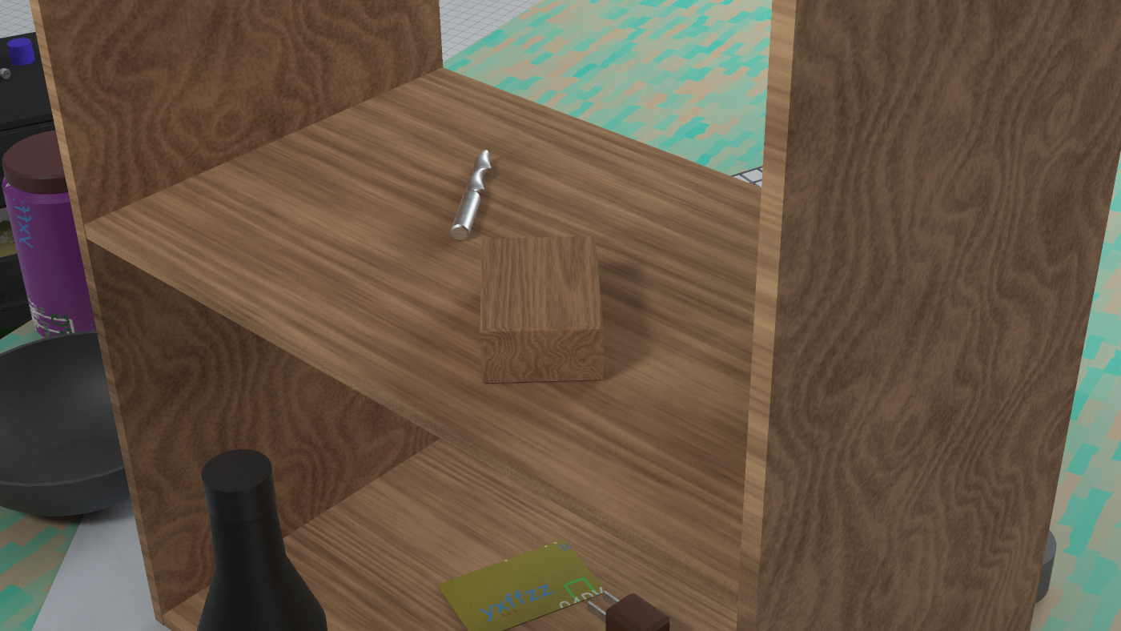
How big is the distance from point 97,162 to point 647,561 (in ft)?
1.323

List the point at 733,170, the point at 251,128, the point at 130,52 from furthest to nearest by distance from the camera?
the point at 733,170
the point at 251,128
the point at 130,52

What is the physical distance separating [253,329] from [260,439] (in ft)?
0.774

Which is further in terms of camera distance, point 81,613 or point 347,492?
point 347,492

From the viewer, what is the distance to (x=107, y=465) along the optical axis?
3.533ft

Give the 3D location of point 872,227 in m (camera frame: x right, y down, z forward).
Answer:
(0.103, -0.029, 0.534)

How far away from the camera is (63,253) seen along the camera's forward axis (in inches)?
45.60

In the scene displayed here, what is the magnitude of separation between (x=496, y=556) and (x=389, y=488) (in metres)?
0.099

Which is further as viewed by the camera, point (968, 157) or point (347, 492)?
point (347, 492)

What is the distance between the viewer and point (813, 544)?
590mm

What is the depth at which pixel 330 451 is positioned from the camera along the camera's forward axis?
39.73 inches

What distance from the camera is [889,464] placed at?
2.019 ft

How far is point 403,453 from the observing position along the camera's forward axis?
106.6 cm

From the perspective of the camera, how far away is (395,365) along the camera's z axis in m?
0.698

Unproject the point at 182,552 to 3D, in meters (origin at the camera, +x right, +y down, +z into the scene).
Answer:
(-0.220, 0.138, 0.942)

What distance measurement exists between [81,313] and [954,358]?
753 mm

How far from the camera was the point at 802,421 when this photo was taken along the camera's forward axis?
0.547m
